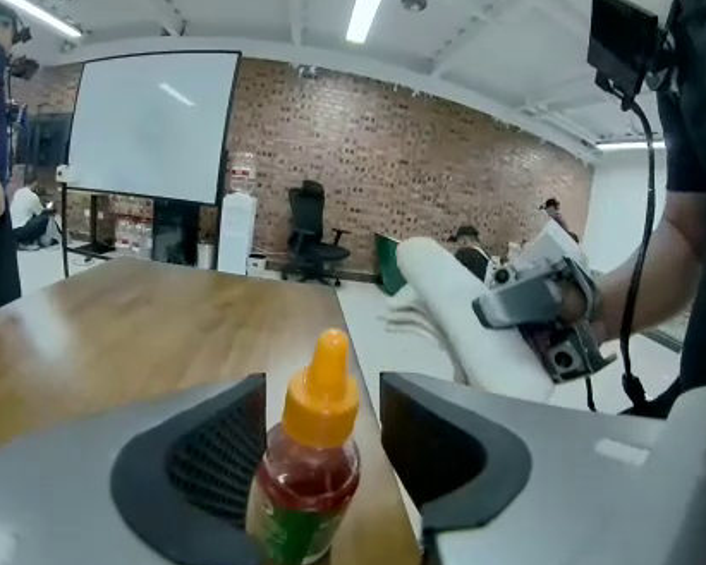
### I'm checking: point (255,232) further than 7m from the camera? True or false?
False

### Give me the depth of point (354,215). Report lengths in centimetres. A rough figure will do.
Approximately 315cm

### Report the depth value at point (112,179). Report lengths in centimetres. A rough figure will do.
Approximately 115cm

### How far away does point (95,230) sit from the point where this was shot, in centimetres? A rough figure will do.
Approximately 232cm

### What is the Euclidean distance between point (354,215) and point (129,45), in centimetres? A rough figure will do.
Approximately 406cm

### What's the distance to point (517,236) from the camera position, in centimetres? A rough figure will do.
Approximately 365cm

